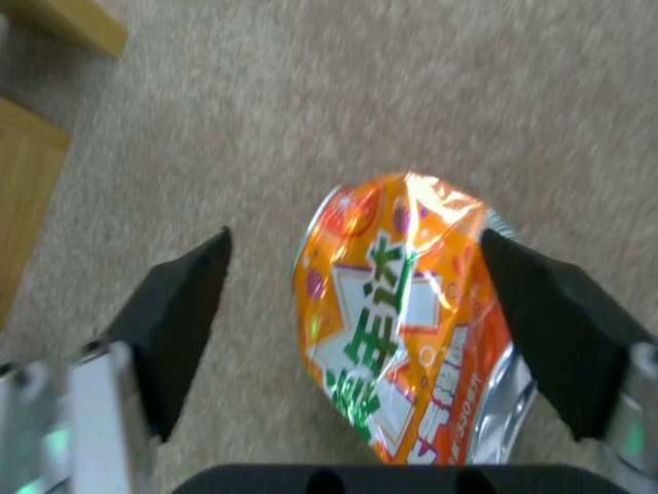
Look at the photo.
I'd like the distance from the camera to the crushed orange can @ (404, 315).
11.5 cm
Depth reading at the point at (222, 326)?
22.9 cm
Less than 10 cm from the camera: is that where the point at (168, 144) is? True or false?
false
Check which of the point at (288, 106) and the point at (153, 350) is farther from the camera.
the point at (288, 106)
Taking the point at (482, 34) as the closer one, how much farther is the point at (183, 217)?
9.1 cm
how about the point at (607, 20), is it farther than 9 cm from the camera
True or false?
true
